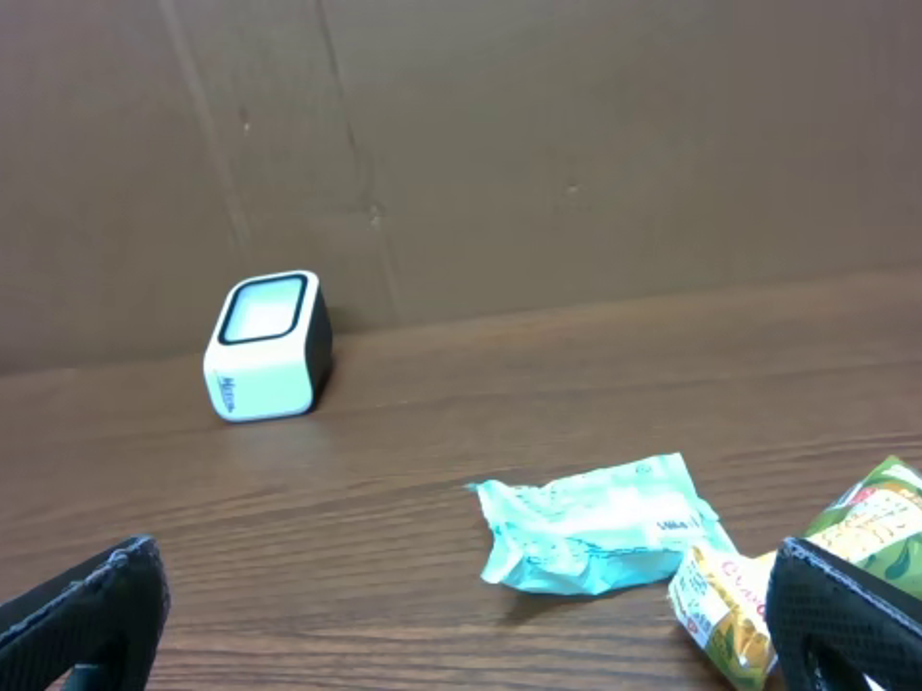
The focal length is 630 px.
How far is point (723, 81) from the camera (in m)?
0.536
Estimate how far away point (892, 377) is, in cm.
43.0
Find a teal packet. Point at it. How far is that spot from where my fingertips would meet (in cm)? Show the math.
Where the fingertips would meet: at (461, 571), depth ≈ 9.5 cm
Teal packet: at (598, 530), depth ≈ 31.6 cm
Forward = object depth − fingertip depth = 31.6 − 9.5 = 22.1 cm
Right of the fingertips ≈ 6.9 cm
Down from the fingertips ≈ 6.1 cm
Total distance = √(forward² + right² + down²) = √(22.1² + 6.9² + 6.1²) = 23.9 cm
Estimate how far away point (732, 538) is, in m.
0.327
